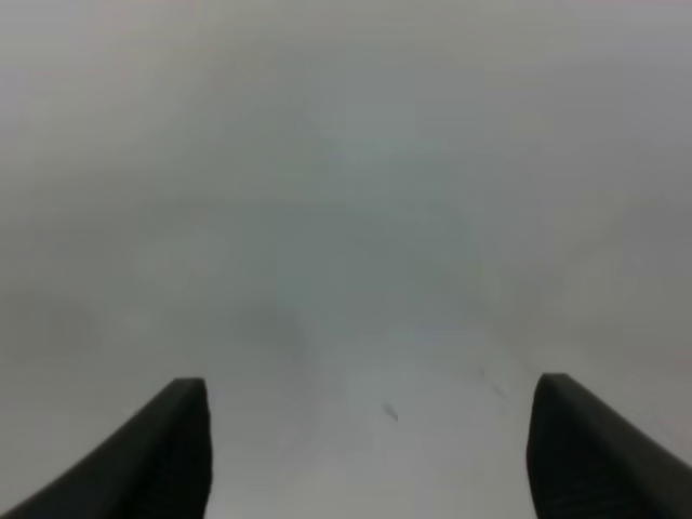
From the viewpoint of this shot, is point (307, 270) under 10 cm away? No.
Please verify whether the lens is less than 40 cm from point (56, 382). Yes.
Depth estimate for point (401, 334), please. About 23.6 cm.
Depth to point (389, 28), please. About 26.1 cm.
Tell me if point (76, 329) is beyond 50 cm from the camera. No.
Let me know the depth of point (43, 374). About 25.1 cm.
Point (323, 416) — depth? About 23.8 cm.
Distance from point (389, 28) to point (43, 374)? About 18.8 cm.
